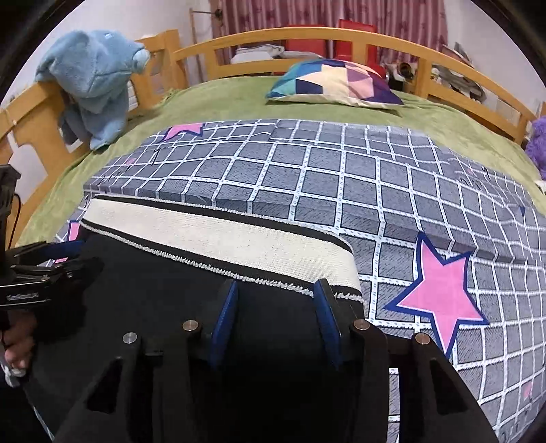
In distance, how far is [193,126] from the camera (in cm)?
40.3

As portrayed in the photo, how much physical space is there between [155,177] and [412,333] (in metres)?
0.34

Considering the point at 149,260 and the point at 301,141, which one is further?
the point at 301,141

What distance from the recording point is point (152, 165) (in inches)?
10.66

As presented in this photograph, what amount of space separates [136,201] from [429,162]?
0.40 meters

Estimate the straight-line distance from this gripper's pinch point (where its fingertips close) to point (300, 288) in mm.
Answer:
17

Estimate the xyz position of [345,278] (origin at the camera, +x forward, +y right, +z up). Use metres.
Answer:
(0.120, 0.041, -0.028)

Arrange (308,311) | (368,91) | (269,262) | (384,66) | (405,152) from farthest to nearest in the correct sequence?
(384,66) > (368,91) > (405,152) > (269,262) > (308,311)

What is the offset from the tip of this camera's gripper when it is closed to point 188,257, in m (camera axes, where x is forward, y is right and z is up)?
(0.004, -0.061, 0.019)

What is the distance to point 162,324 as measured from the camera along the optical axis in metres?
0.10

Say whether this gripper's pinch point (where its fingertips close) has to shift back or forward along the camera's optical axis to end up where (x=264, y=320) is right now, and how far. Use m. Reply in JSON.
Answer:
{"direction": "back", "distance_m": 0.024}

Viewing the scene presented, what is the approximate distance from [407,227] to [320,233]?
102 mm

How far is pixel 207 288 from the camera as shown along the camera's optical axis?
0.393 ft

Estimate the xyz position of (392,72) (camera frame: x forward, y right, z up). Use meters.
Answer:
(1.054, 0.856, 1.187)

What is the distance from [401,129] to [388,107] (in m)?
0.18

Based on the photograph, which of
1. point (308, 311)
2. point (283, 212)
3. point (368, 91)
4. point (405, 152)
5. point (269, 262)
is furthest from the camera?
point (368, 91)

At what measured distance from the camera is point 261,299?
0.11 m

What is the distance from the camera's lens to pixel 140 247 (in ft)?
0.46

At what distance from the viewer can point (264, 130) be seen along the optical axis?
345 millimetres

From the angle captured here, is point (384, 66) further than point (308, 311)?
Yes

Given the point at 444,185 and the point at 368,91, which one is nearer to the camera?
the point at 444,185

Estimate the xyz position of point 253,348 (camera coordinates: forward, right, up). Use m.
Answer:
(0.095, -0.012, -0.058)

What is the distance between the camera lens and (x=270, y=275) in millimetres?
124

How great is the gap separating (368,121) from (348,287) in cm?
42.0

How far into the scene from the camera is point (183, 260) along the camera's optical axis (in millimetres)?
132

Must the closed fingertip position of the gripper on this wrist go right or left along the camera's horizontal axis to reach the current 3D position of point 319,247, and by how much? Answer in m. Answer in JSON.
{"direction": "right", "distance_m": 0.026}

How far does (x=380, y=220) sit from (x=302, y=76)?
481 millimetres
